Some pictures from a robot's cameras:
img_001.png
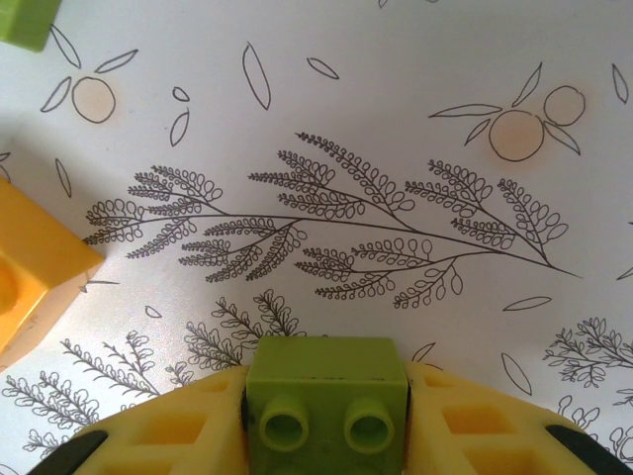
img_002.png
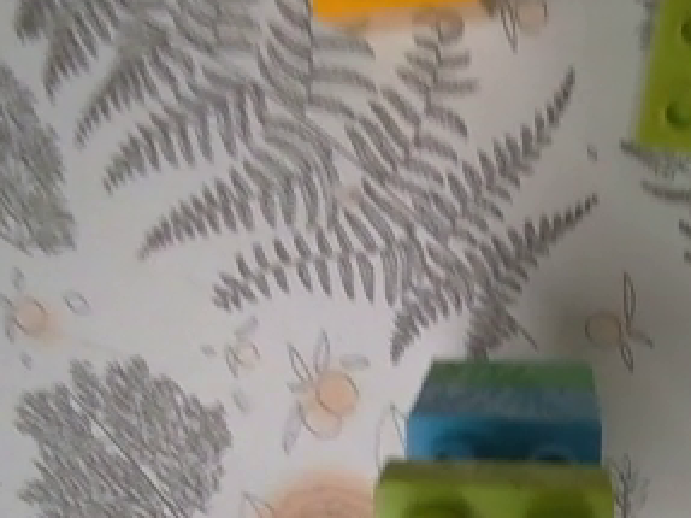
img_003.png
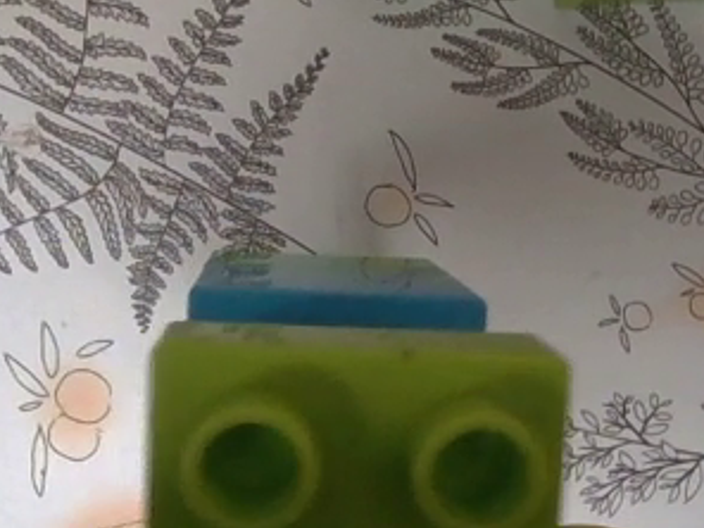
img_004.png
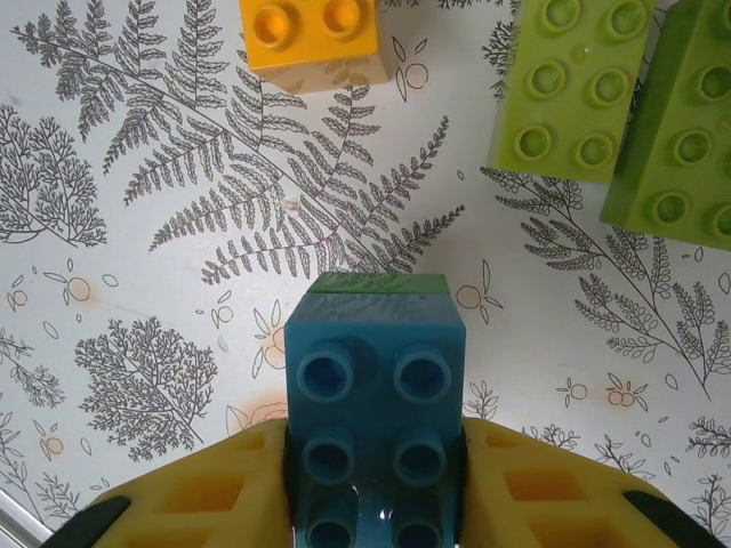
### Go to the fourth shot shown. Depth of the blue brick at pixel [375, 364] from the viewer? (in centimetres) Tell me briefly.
About 8.0 centimetres from the camera.

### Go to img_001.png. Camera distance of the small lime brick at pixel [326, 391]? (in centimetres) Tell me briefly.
Looks like 7.5 centimetres.

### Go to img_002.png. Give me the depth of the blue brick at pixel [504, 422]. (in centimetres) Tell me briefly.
14.0 centimetres from the camera.

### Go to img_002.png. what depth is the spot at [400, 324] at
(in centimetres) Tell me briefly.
It's 22.7 centimetres away.

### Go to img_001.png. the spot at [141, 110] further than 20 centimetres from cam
no

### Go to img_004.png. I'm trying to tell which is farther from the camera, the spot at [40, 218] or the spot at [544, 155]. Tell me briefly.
The spot at [40, 218], I'd say.

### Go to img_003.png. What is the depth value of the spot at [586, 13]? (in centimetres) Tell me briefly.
It's roughly 17.1 centimetres from the lens.

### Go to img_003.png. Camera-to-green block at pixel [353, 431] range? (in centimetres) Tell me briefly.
About 7.2 centimetres.

